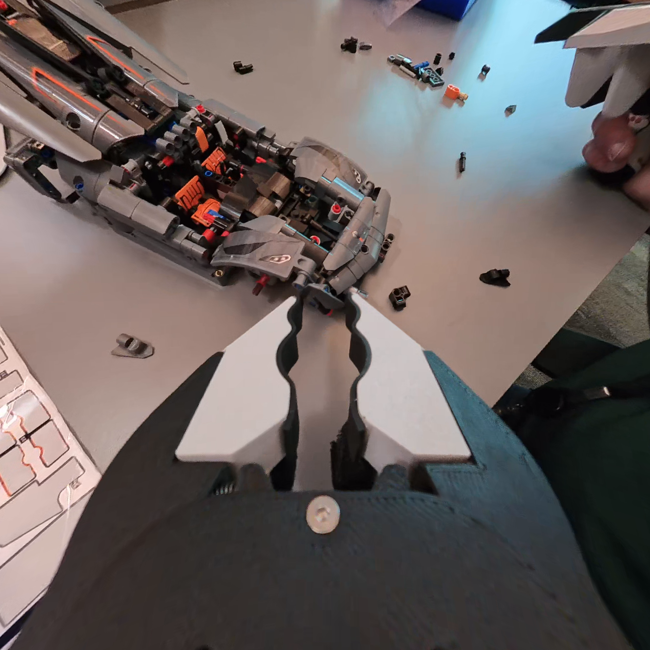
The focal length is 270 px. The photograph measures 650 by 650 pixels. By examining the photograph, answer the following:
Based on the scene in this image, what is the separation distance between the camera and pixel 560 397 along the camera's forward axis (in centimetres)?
23.6

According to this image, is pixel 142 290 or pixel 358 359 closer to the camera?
pixel 358 359

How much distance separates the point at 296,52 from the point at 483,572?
1.523 ft

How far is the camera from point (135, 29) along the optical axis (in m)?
0.317

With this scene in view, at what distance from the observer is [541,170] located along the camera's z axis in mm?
281

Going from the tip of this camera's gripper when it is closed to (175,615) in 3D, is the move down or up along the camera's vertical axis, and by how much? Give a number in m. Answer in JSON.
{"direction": "down", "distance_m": 0.057}

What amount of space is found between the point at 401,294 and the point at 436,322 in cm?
3.4

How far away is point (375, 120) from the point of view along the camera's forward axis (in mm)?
290

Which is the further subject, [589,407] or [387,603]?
[589,407]

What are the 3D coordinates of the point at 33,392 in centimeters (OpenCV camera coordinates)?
(-17.7, 4.1, 16.5)

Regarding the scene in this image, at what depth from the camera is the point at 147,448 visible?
64 millimetres

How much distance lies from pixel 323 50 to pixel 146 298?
365mm

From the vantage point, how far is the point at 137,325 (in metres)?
0.187

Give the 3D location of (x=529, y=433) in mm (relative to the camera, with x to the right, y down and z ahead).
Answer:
(177, 94, 235)

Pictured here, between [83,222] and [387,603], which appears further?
[83,222]

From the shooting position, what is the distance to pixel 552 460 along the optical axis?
0.215 meters

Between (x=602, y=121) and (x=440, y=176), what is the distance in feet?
0.476

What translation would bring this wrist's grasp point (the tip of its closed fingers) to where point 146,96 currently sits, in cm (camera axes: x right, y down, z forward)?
(-11.5, -13.1, 2.4)

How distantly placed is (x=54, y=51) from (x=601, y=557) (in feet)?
1.486

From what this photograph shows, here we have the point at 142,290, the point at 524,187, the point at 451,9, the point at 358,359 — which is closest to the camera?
the point at 358,359

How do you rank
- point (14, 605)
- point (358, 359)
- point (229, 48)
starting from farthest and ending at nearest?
point (229, 48), point (14, 605), point (358, 359)

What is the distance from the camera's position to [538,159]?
0.941 feet

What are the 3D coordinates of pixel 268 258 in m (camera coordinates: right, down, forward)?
(-0.033, -0.039, 0.158)

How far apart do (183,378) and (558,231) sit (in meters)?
0.337

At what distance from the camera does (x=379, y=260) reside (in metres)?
0.222

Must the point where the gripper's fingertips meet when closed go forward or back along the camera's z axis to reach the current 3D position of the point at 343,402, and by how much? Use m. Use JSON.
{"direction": "forward", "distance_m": 0.027}

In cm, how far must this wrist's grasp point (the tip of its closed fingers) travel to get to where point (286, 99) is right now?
26.9
